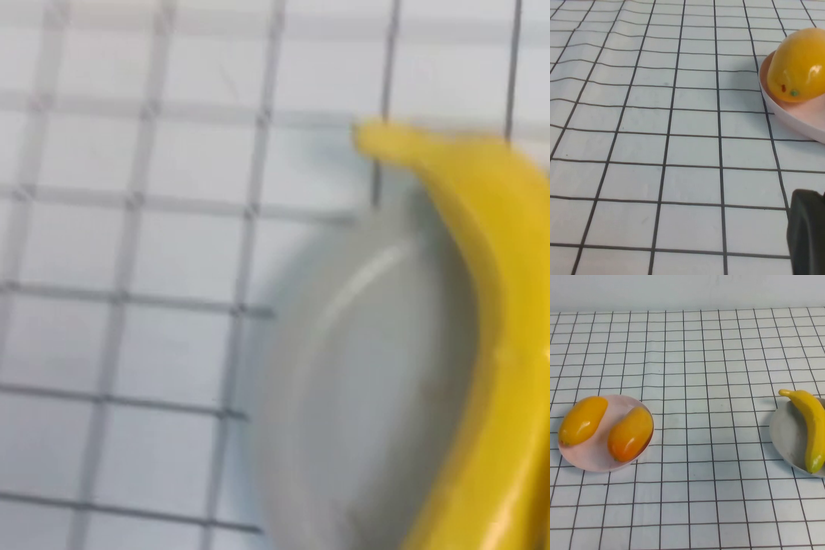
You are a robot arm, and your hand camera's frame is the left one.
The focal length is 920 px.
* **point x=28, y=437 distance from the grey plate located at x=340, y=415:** 124 mm
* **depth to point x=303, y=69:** 388 mm
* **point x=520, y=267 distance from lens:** 297 mm
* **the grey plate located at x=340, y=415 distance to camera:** 341 mm
